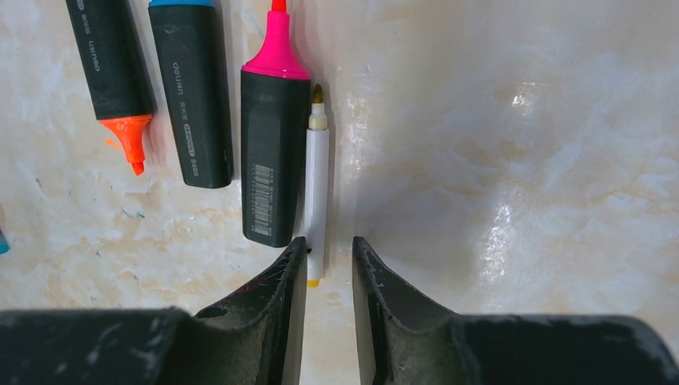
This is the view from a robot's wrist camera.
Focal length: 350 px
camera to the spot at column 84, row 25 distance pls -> The spot at column 84, row 25 sits 5.7 in from the camera.
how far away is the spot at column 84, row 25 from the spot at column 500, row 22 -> The 3D distance between the spot at column 500, row 22 and the spot at column 84, row 25 comes to 6.5 in.
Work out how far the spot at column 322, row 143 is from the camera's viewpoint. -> The spot at column 322, row 143 lies at roughly 5.4 in from the camera.
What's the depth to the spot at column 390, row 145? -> Looking through the camera, the spot at column 390, row 145 is about 5.3 in away.
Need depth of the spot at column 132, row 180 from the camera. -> From where the picture was taken, the spot at column 132, row 180 is about 7.3 in away.
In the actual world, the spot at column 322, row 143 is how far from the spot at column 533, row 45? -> As the crow flies, the spot at column 322, row 143 to the spot at column 533, row 45 is 3.1 in.
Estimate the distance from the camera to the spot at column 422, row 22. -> As far as I can tell, the spot at column 422, row 22 is 4.6 in from the camera.
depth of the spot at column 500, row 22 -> The depth of the spot at column 500, row 22 is 4.3 in.
